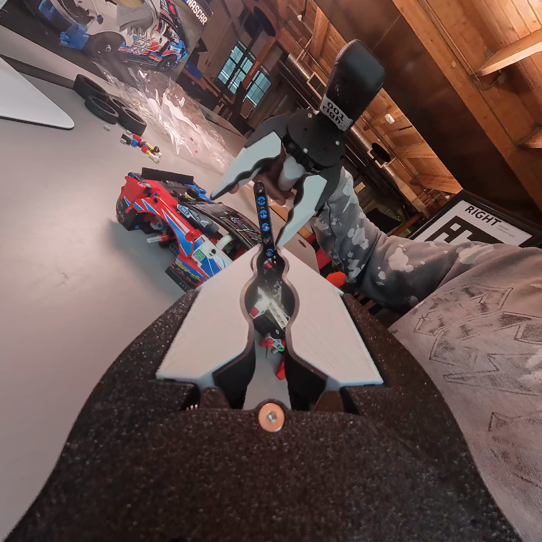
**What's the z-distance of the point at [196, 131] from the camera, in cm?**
56.7cm

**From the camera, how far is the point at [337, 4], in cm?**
330.5cm

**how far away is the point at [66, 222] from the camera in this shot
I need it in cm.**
18.6cm

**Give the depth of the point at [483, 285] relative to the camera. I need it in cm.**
29.2cm

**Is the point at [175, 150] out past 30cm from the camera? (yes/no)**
Yes

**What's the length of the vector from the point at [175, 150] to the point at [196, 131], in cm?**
13.3cm

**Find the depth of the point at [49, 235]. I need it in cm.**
16.9cm

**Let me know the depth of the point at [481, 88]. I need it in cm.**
306.1cm

